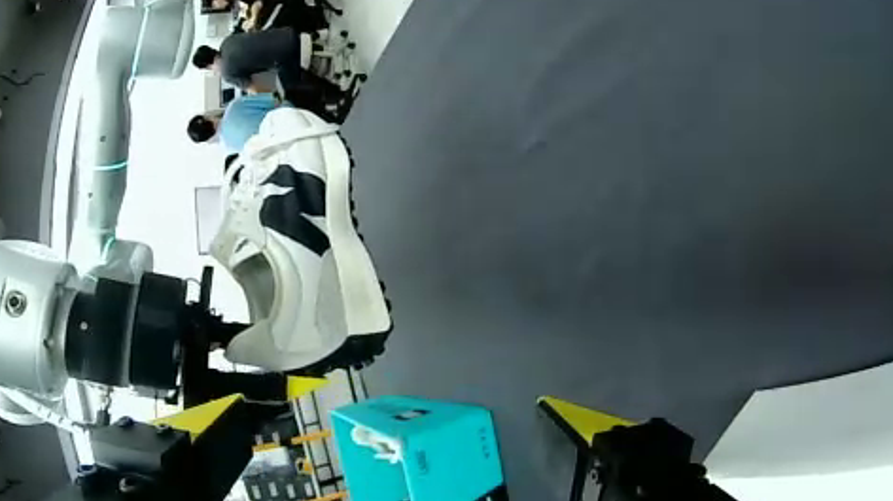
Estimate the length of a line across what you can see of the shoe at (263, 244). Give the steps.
True size ≈ 12.5 cm
Edge pixels: (213, 252), (357, 232)
Size in the image = sqrt((357 - 213)^2 + (252 - 232)^2) = 145 px
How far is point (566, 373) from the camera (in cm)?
41.9
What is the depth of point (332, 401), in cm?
335.7
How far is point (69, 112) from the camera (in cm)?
255.5
